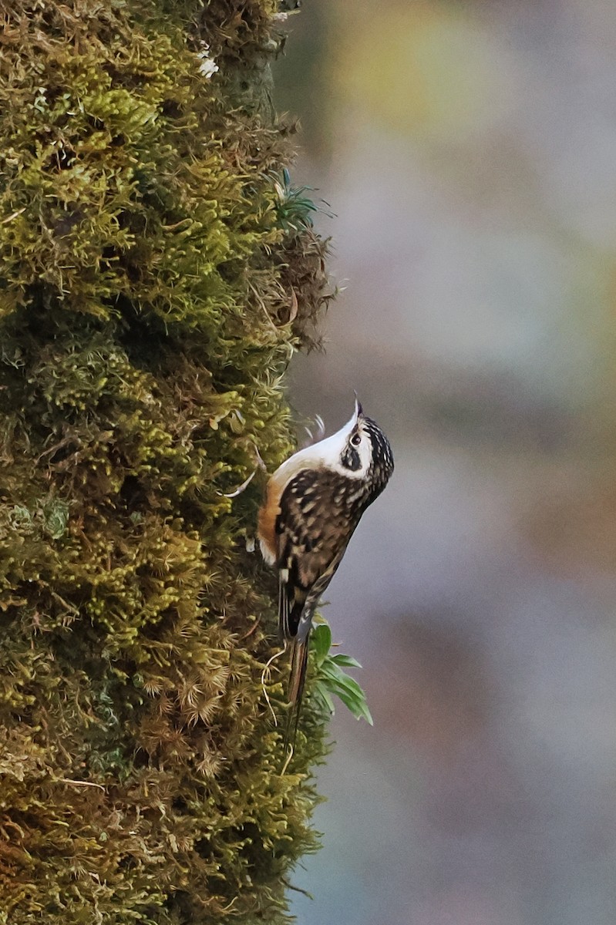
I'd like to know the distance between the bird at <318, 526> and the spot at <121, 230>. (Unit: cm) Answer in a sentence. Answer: My estimate is 13.1 centimeters.
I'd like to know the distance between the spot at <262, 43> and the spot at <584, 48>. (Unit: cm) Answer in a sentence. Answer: My estimate is 19.4 centimeters.
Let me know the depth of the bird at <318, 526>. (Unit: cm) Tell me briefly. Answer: Maybe 38.7 centimeters.
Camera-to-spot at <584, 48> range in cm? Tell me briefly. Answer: Looks like 49.0 centimeters.
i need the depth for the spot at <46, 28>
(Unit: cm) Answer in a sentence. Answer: That's 31.8 centimeters.
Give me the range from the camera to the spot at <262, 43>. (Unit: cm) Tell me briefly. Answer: Somewhere near 37.0 centimeters.
